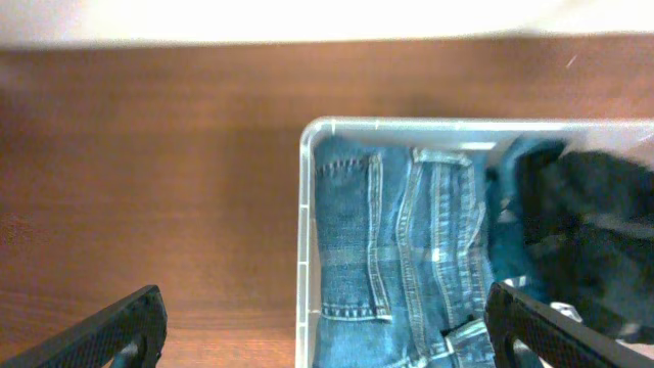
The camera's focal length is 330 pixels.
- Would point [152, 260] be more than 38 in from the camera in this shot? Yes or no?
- no
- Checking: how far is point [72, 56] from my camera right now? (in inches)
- The camera is 20.2 in from point [72, 56].
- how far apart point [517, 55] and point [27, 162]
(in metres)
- Around 0.746 m, point to point.
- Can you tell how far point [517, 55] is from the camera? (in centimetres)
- Maybe 51.9 cm.
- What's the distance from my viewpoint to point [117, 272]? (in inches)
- Estimated at 16.6 in.
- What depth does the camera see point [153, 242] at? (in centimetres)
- Estimated at 43.4 cm.
